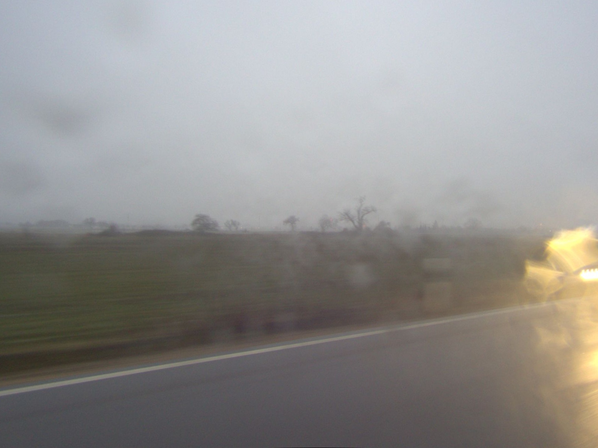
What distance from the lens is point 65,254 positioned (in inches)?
1244

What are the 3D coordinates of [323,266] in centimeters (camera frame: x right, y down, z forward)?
(155, 257, 2293)

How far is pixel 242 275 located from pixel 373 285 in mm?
6686

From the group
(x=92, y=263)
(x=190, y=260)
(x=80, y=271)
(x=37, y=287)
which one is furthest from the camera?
(x=190, y=260)

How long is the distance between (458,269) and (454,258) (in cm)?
869

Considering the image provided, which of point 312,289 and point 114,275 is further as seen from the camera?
point 114,275

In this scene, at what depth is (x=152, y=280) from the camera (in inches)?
653

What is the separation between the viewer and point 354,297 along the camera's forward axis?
13.3m

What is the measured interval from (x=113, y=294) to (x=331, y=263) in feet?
46.8

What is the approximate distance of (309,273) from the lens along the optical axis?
19.2 m

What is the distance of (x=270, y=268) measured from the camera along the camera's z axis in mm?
21808

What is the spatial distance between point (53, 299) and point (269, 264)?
12945 mm

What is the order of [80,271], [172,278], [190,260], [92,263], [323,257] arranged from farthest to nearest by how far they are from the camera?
[323,257], [190,260], [92,263], [80,271], [172,278]

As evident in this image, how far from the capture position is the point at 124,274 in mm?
18734

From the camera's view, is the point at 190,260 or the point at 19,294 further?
the point at 190,260

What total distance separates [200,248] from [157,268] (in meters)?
19.3

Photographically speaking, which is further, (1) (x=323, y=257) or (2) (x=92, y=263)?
(1) (x=323, y=257)

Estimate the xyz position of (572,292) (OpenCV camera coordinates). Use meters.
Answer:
(7.48, 1.79, 9.61)

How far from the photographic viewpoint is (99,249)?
120ft

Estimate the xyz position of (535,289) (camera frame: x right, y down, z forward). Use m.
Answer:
(6.50, 1.73, 9.73)

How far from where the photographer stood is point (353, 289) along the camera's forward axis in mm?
14874

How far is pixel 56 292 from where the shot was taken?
14.0m

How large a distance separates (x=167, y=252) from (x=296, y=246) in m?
15.9
